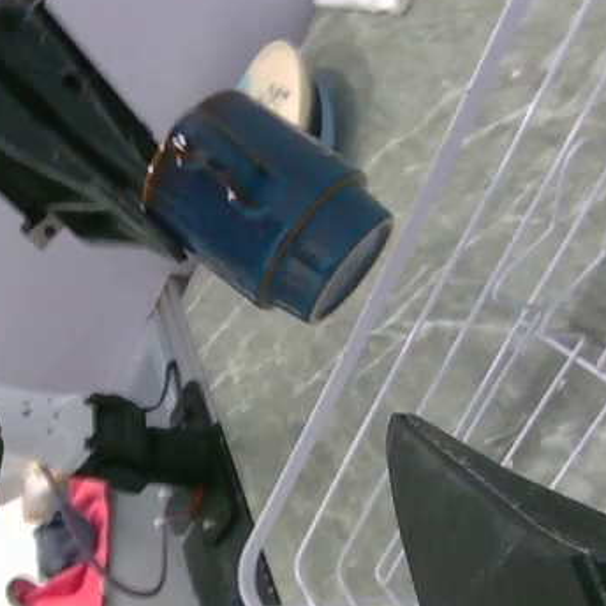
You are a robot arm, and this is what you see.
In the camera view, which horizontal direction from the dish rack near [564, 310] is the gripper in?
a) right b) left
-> b
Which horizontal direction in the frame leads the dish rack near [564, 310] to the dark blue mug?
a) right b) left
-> b
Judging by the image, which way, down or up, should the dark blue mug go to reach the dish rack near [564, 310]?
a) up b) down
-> b
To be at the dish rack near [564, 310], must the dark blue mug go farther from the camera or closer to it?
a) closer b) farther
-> b
